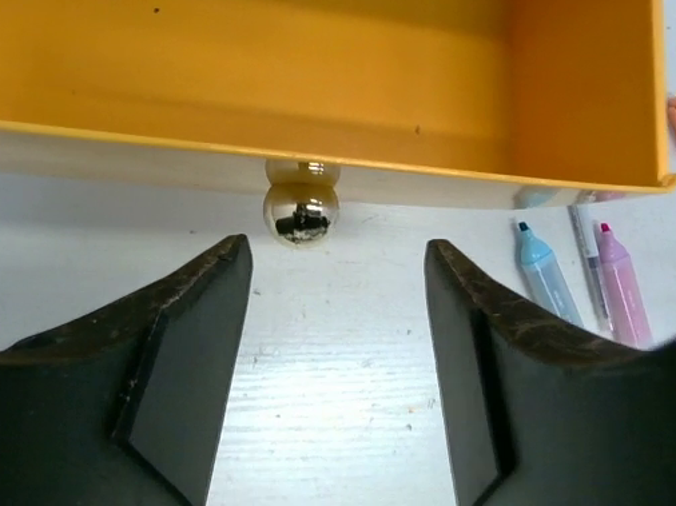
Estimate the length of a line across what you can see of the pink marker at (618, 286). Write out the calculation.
True size: about 2.4 cm
Edges: (604, 290), (636, 282)
Apparent size = sqrt((636 - 604)^2 + (290 - 282)^2) = 33 px
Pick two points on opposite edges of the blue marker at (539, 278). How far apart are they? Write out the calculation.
True size: about 2.4 cm
Edges: (527, 284), (560, 271)
Apparent size = sqrt((560 - 527)^2 + (284 - 271)^2) = 35 px
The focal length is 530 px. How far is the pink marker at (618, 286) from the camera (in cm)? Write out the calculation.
Depth = focal length * true size / apparent size = 530 * 2.4 / 33 = 38.5 cm
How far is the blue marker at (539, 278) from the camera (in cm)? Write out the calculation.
Depth = focal length * true size / apparent size = 530 * 2.4 / 35 = 36.3 cm
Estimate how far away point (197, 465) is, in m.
0.105
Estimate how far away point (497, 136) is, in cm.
22.8
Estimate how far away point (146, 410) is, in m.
0.080
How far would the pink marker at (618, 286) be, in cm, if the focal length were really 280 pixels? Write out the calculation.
Depth = focal length * true size / apparent size = 280 * 2.4 / 33 = 20.4 cm
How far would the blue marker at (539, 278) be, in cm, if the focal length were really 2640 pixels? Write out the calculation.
Depth = focal length * true size / apparent size = 2640 * 2.4 / 35 = 181.0 cm
